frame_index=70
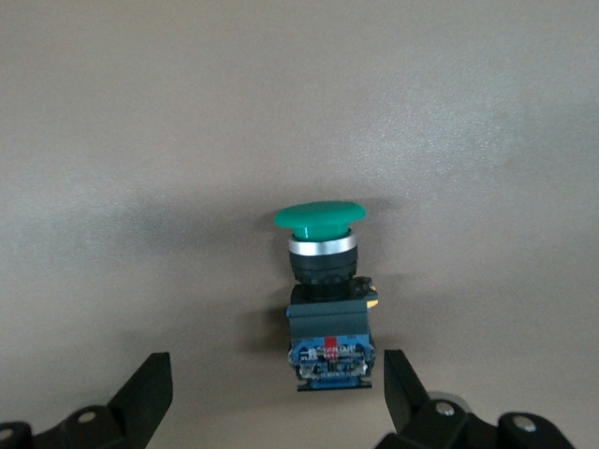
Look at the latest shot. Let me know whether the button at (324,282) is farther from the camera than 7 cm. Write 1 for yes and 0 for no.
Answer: 1
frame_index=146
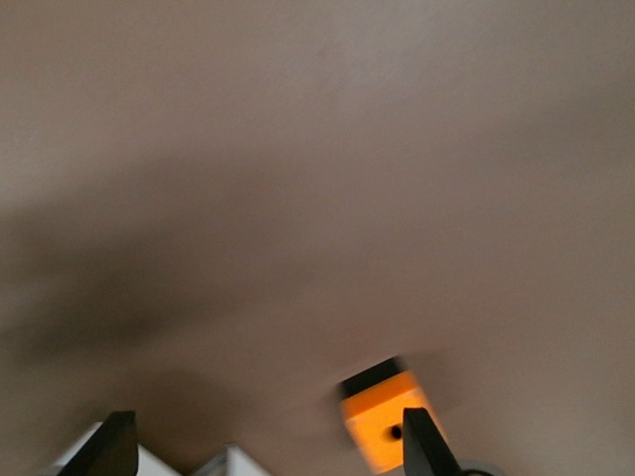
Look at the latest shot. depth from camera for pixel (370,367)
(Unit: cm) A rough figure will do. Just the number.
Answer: 50
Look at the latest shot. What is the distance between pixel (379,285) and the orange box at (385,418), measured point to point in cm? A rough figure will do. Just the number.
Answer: 13
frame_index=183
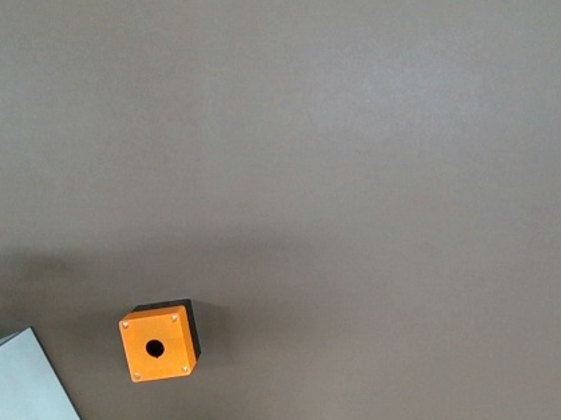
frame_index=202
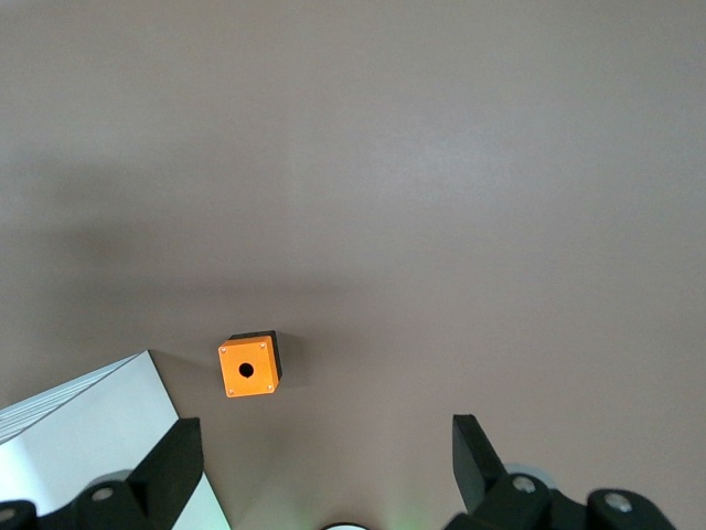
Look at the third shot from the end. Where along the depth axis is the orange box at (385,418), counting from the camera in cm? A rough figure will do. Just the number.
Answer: 44
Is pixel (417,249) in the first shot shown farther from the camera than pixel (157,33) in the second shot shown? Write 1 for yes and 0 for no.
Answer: 0
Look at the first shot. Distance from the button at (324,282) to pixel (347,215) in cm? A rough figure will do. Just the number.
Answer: 3
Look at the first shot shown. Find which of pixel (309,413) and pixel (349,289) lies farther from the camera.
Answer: pixel (309,413)
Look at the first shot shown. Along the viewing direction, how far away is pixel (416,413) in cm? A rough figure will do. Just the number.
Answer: 10
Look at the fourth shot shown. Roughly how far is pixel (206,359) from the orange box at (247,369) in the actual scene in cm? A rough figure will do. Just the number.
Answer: 10
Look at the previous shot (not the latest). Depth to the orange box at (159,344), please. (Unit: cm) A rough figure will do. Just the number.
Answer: 63
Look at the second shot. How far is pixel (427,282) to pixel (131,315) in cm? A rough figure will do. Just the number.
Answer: 30
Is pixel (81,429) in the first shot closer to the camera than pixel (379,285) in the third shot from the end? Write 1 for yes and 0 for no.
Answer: 1
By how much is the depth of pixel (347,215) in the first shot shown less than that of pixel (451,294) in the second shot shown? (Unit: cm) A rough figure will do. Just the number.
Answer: 33
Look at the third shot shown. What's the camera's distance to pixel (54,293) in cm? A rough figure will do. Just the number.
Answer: 68
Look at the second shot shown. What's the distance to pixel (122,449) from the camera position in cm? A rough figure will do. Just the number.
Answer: 13
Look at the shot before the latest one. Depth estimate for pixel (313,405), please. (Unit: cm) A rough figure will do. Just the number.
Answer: 68
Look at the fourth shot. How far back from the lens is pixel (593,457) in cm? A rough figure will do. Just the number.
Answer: 69
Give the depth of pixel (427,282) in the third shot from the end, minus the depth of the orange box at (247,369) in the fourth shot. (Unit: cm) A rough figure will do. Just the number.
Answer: -16
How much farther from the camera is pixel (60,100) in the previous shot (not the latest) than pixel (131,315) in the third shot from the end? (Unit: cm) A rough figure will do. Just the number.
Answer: 20
